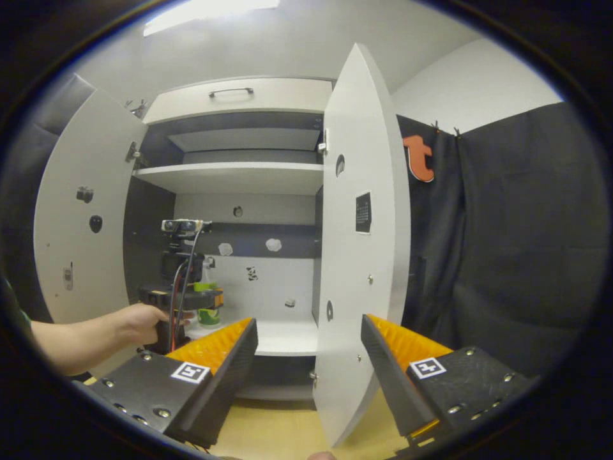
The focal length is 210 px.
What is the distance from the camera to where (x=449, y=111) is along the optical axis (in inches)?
36.96

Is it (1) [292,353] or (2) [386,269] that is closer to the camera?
(2) [386,269]

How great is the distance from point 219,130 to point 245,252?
17.69 inches

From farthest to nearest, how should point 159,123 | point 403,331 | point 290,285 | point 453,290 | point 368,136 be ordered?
point 453,290
point 290,285
point 159,123
point 368,136
point 403,331

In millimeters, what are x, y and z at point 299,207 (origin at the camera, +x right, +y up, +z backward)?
(-23, 85, -695)

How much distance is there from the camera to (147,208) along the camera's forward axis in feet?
1.483

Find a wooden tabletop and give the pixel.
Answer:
(280, 428)

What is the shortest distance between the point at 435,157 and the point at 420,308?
87.4 cm

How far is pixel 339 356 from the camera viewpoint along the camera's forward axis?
0.743 feet

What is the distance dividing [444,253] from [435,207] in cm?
25.5

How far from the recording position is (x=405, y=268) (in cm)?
13.6

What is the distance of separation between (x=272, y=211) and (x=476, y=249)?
3.218ft

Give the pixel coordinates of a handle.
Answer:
(231, 91)

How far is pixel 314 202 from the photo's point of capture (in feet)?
2.301

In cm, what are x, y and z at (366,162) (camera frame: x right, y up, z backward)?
(6.0, 7.7, -19.0)

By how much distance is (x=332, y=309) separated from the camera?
28.4 cm

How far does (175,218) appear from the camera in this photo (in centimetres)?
62.6

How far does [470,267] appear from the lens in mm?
775

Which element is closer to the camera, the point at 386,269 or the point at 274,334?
the point at 386,269

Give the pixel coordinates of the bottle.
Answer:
(209, 315)
